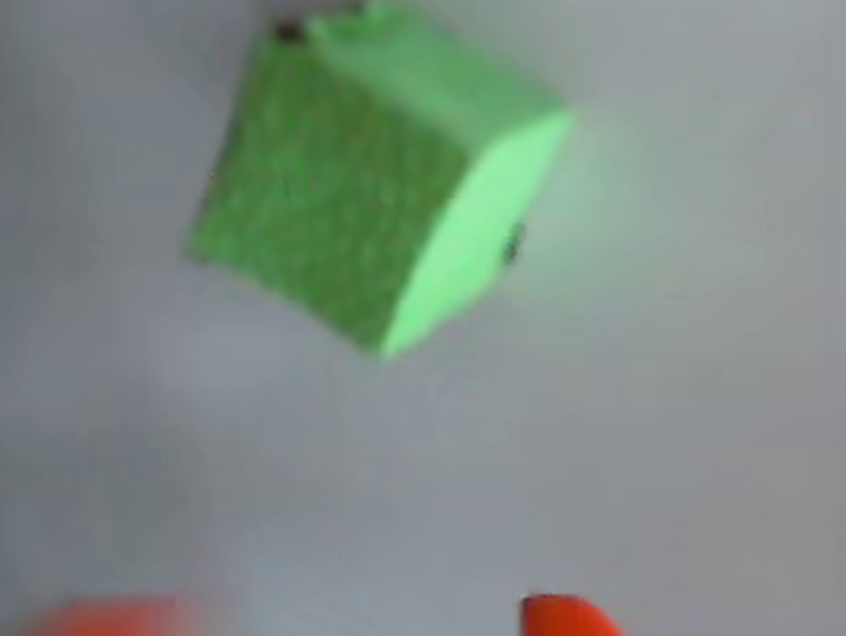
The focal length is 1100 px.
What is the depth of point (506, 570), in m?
0.165
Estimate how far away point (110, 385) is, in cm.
18.7
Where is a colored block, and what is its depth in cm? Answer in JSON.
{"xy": [387, 161], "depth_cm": 12.0}
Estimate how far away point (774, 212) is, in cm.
13.7
